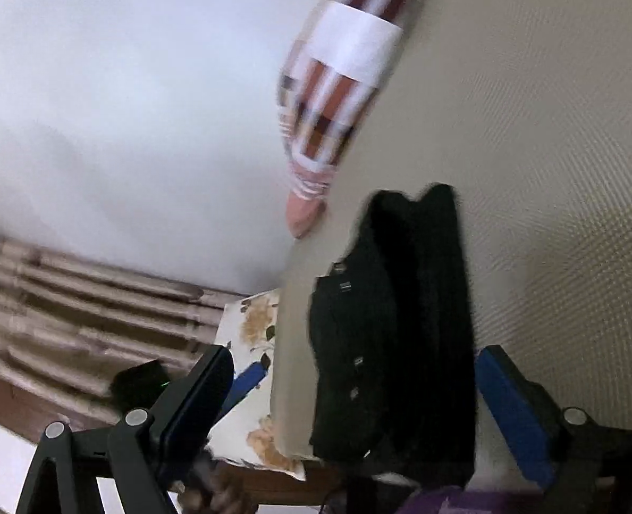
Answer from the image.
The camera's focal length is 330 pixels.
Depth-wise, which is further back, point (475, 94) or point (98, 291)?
Looks like point (98, 291).
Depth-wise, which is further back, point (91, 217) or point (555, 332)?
Looks like point (91, 217).
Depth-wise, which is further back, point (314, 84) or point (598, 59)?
Looks like point (314, 84).
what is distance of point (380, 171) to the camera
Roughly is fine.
Somewhere near 39 centimetres.
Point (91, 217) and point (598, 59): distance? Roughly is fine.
Best guess: 147 centimetres.
